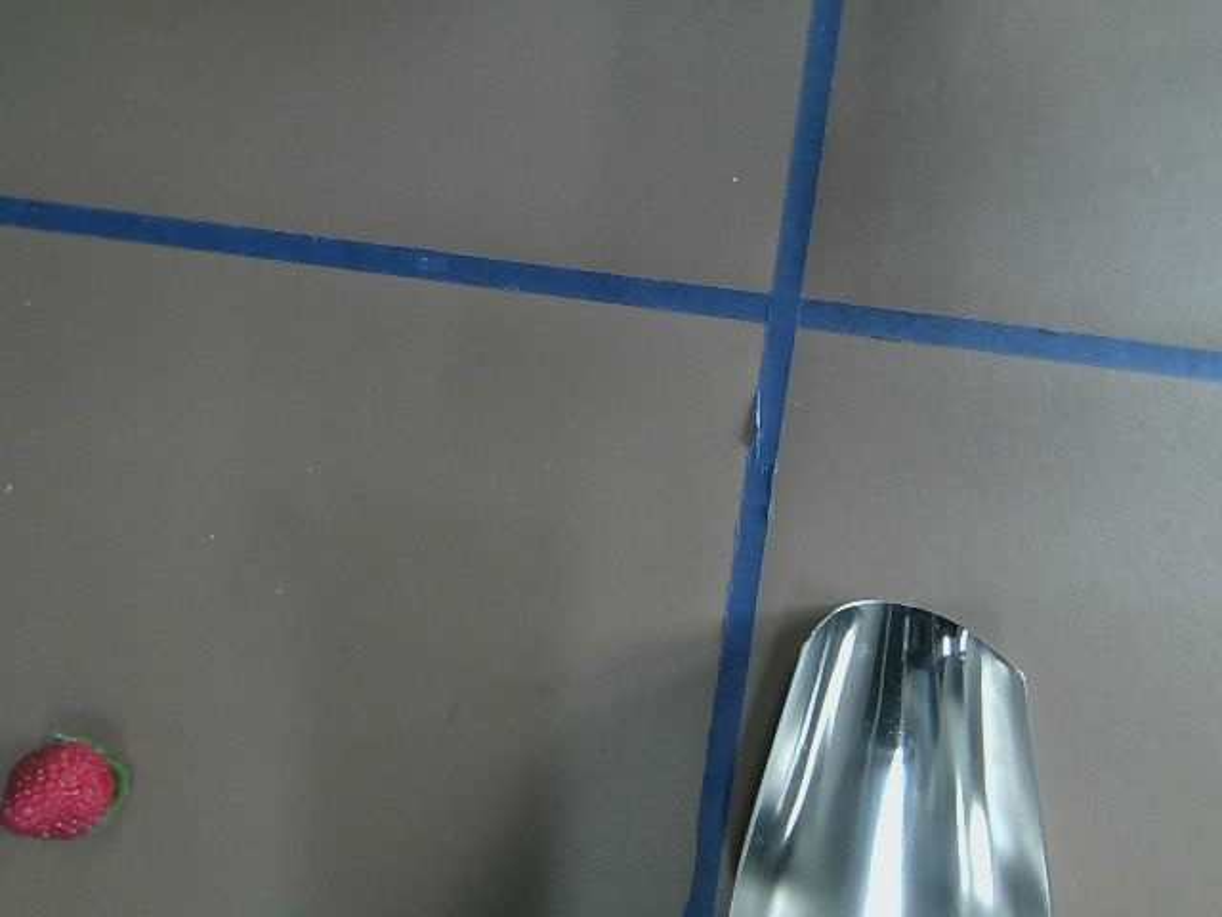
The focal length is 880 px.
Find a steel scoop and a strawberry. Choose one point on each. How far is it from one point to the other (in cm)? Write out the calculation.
Steel scoop: pixel (898, 767), depth ≈ 28.5 cm
Strawberry: pixel (62, 789), depth ≈ 29.1 cm
Difference in the image plane ≈ 27.5 cm
Depth difference = 29.1 − 28.5 = 0.6 cm
Distance = √(difference in the image plane² + depth difference²) = √(27.5² + 0.6²) = 27.5 cm
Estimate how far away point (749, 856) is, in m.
0.29
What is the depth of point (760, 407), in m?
0.30
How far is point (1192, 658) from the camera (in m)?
0.30
